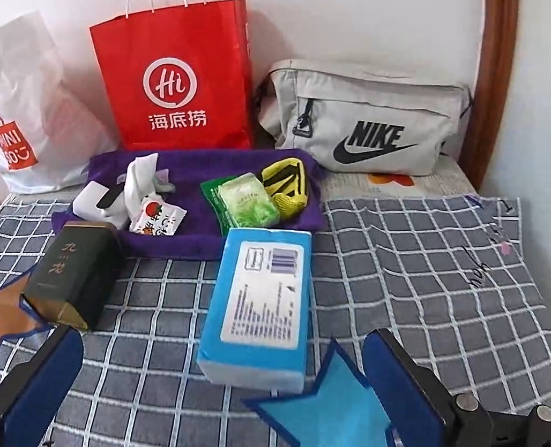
(1) Which is farther from the spot the photo was taken from, the spot at column 340, row 443 or the spot at column 358, row 316? Answer in a sentence.
Solution: I'd go with the spot at column 358, row 316.
(2) Give me the depth of the spot at column 255, row 291. Answer in a sentence.
Solution: I'd say 0.293 m.
(3) How far does the camera sit from the blue pack at column 260, row 304? Tell me briefly.
Solution: Maybe 0.282 m.
(4) How much distance separates the camera from the spot at column 70, row 440? Tell me briefly.
Solution: About 0.214 m from the camera.
(5) Give me the range from the camera to the spot at column 283, row 348. Tell me briefly.
Solution: Roughly 0.252 m from the viewpoint.
(6) Of the spot at column 88, row 82 and the spot at column 238, row 211, which is a longer way from the camera? Answer in a sentence.
Solution: The farther one is the spot at column 88, row 82.
